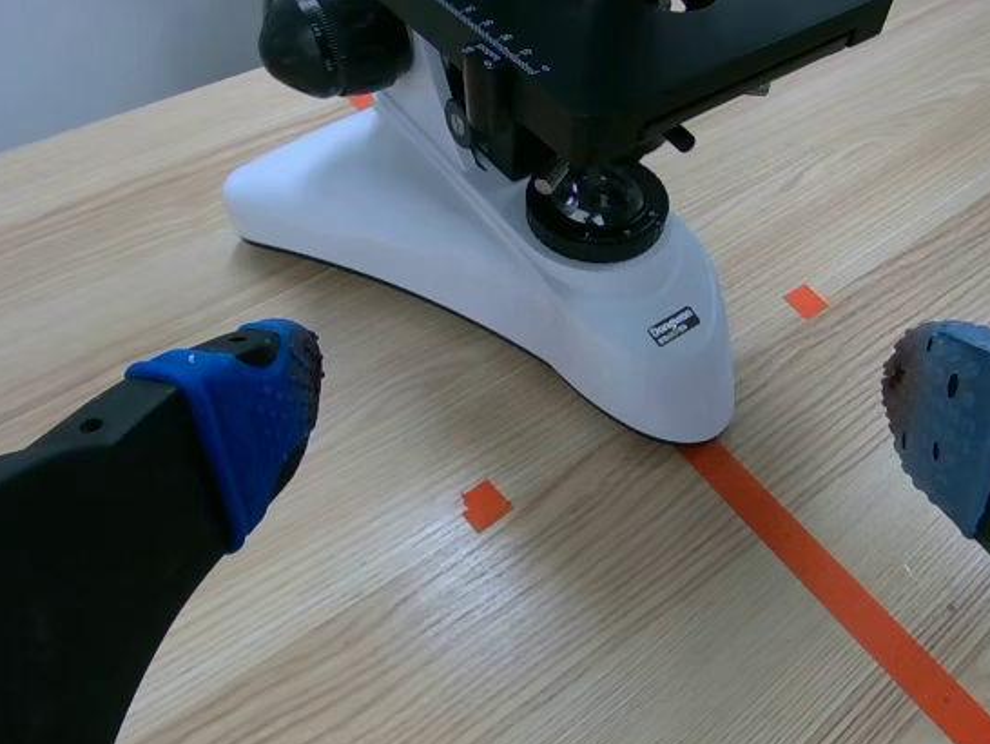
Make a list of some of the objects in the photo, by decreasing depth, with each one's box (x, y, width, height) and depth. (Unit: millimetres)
orange tape strip: [783, 285, 46, 34]; 407 mm
orange tape strip: [464, 481, 47, 53]; 325 mm

